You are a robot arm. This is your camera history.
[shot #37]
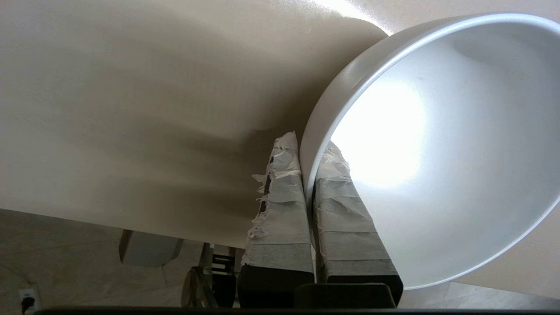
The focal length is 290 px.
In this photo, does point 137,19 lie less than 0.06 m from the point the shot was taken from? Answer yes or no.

no

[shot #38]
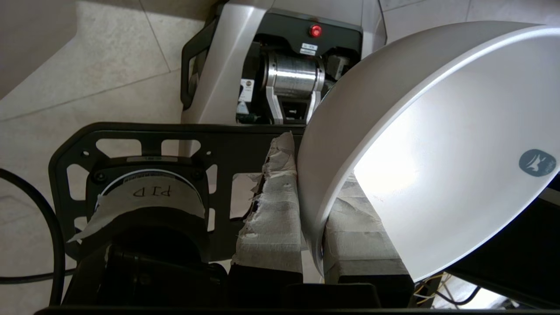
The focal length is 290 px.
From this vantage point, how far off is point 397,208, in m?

The camera is 0.197 m from point 397,208.

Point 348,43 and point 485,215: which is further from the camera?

Point 348,43 is further away.

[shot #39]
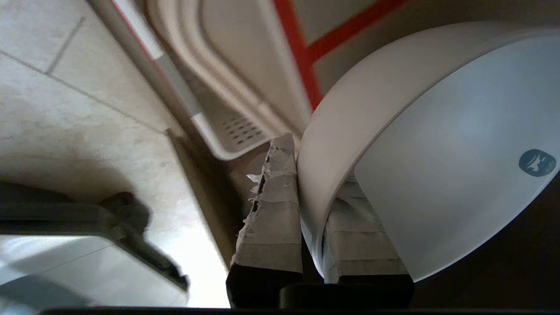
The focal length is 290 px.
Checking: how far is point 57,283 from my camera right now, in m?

It's about 0.404 m away.

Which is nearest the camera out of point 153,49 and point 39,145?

Point 153,49 is nearer.

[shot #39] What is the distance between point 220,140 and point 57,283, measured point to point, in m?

roughly 0.310 m

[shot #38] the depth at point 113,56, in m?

It's 0.787 m away.

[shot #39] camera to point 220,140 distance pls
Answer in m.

About 0.416 m from the camera.

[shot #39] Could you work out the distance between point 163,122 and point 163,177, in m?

Looks like 0.141 m.

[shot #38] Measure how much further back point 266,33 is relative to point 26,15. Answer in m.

My estimate is 0.190 m.

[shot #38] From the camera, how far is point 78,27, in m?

Roughly 0.728 m.

